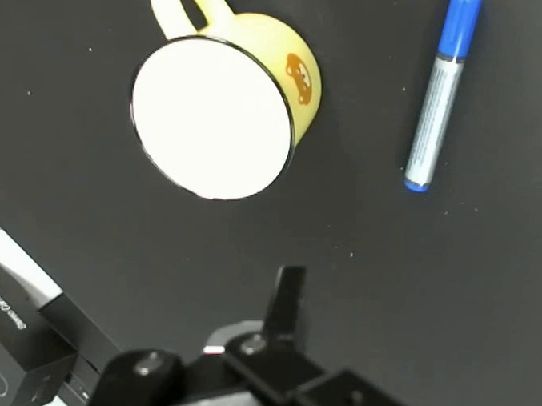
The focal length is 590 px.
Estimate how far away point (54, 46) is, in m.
0.409
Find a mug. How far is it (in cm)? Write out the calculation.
Location: (226, 84)
Opposite edges: (149, 55), (299, 139)
Size in pixels = √((299 - 149)² + (139 - 55)²) = 172 px
Real size ≈ 8.8 cm
Depth = focal length × real size / size in pixels = 590 × 8.8 / 172 = 30.2 cm
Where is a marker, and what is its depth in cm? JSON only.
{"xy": [464, 2], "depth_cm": 32.3}
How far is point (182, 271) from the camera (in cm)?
48.8
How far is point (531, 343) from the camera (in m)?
0.456
